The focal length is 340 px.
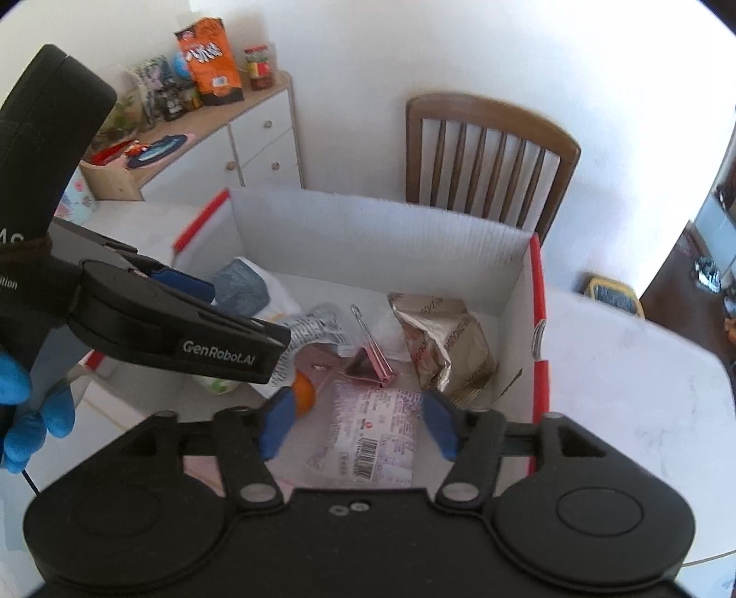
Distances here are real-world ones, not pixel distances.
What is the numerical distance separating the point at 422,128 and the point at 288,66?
1.437 feet

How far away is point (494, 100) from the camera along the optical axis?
0.70 metres

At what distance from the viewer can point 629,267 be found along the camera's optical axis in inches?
34.82

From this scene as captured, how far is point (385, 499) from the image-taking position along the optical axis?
0.182 ft

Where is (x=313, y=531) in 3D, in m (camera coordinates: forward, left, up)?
(0.048, 0.008, -0.036)

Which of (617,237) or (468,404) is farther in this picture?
(617,237)

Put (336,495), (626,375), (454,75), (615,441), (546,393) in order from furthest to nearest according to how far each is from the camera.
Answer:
(454,75) > (626,375) > (615,441) > (546,393) > (336,495)

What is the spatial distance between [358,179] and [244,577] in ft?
3.63

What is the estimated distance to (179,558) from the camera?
37 mm

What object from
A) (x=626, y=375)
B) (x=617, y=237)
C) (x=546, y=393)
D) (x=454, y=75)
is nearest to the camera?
(x=546, y=393)

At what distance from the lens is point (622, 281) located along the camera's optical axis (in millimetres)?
935

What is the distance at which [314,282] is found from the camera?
0.35m

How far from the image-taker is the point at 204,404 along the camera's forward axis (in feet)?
0.87

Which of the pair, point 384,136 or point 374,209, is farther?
point 384,136

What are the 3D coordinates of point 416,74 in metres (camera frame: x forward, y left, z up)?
(0.718, -0.146, 0.616)

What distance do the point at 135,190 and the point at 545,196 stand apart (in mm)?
930

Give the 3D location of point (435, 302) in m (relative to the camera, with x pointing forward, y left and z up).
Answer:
(0.281, -0.063, 0.009)

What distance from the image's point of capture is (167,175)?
54.3cm

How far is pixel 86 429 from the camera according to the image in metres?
0.25

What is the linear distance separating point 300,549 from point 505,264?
0.27 metres

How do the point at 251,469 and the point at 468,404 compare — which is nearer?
the point at 251,469

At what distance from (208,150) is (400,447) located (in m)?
0.70

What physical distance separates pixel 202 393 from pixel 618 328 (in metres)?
0.43
